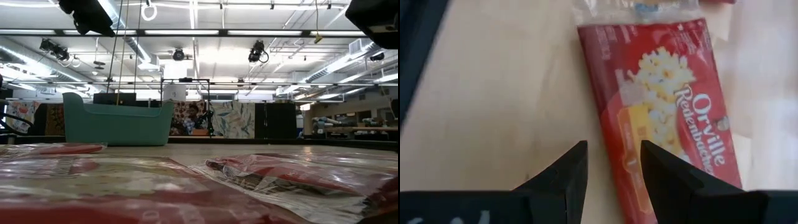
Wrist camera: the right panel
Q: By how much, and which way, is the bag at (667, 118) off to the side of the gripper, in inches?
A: My estimate is 1.3 inches to the right.
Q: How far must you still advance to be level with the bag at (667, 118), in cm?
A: About 2.1 centimetres, forward only.
